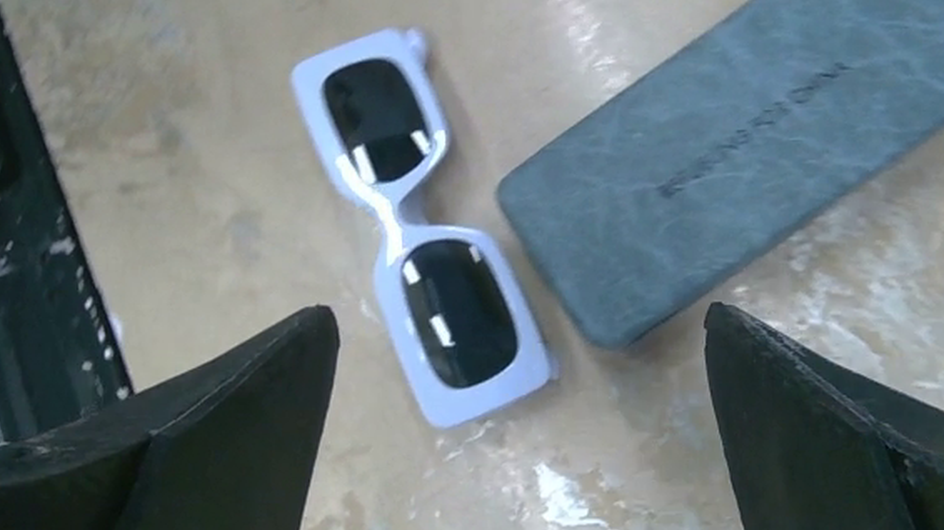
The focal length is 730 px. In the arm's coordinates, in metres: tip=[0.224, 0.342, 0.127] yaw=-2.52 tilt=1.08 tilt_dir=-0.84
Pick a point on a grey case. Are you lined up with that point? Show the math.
Grey case: at (884, 35)
Spot straight below the gripper: (583, 385)
Error right in the image: about 0.099 m
Error up in the image: about 0.099 m
Image right, in the arm's axes = (cos(yaw), sin(yaw)) = (cos(-2.52), sin(-2.52)) = (-0.813, -0.582)
Image up, in the arm's axes = (-sin(yaw), cos(yaw)) = (0.582, -0.813)
Move = error right * image right + error up * image up = 0.099 * (-0.813, -0.582) + 0.099 * (0.582, -0.813) = (-0.023, -0.138) m
New position = tip + move = (0.224, 0.342) + (-0.023, -0.138) = (0.201, 0.204) m
Length of the move = sqrt((-0.023)^2 + (-0.138)^2) = 0.140 m
Lined up (within 0.02 m)? 0.140 >= 0.02, so no
